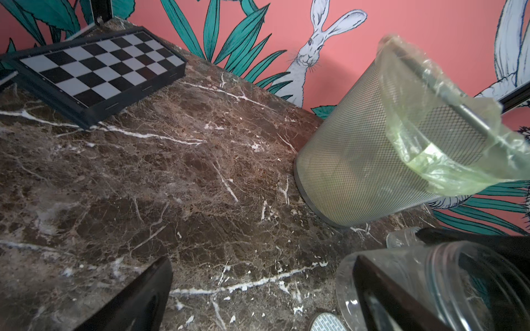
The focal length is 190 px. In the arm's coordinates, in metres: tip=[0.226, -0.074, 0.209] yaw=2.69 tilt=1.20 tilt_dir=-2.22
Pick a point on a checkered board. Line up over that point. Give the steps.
Checkered board: at (91, 75)
Going straight down, the gripper lands at: (187, 299)
Offset right in the picture ≈ -0.223 m
Offset up in the picture ≈ 0.267 m
Picture right, in the arm's axes = (cos(yaw), sin(yaw)) = (cos(2.69), sin(2.69)) = (-0.900, 0.436)
Picture up, in the arm's axes = (-sin(yaw), cos(yaw)) = (-0.436, -0.900)
Move = offset right × picture right + offset up × picture up = -0.223 × (-0.900, 0.436) + 0.267 × (-0.436, -0.900) = (0.084, -0.338) m
Goal = tip + move = (0.226, -0.074) + (0.084, -0.338) = (0.310, -0.412) m
Distance to move = √(0.084² + (-0.338)²) = 0.348 m
Lined up before the move (within 0.02 m)? 0.348 ≥ 0.02, so no
